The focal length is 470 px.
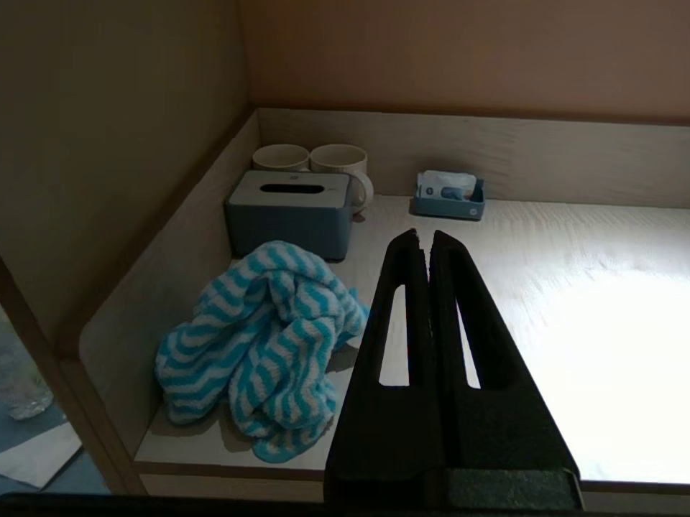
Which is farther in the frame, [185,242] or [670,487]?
[185,242]

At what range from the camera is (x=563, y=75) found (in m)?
0.71

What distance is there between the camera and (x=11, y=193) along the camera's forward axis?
0.30 m

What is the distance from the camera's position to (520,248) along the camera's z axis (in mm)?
694

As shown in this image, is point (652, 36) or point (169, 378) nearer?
point (169, 378)

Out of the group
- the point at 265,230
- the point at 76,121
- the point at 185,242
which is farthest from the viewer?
the point at 265,230

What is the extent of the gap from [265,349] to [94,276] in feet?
0.50

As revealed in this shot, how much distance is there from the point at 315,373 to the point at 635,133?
0.66 meters

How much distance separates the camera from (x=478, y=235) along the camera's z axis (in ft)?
2.38

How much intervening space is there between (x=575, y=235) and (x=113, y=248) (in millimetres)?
645

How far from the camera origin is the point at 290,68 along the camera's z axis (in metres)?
0.74

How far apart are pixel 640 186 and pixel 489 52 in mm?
361

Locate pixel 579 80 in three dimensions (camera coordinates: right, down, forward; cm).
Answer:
(36.9, -28.0, 70.8)

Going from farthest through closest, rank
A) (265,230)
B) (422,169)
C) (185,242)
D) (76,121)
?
(422,169) → (265,230) → (185,242) → (76,121)

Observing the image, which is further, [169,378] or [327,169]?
[327,169]

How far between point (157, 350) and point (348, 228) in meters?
0.32

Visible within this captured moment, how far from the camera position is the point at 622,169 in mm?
764

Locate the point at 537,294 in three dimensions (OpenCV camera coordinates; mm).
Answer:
(260, 48, 608)

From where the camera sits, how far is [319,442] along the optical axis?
0.44 m

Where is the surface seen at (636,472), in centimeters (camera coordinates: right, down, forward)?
(26.6, 19.6, 40.1)

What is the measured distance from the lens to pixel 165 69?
48.7 centimetres

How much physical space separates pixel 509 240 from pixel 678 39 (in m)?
0.39

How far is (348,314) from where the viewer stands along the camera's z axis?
0.47 m
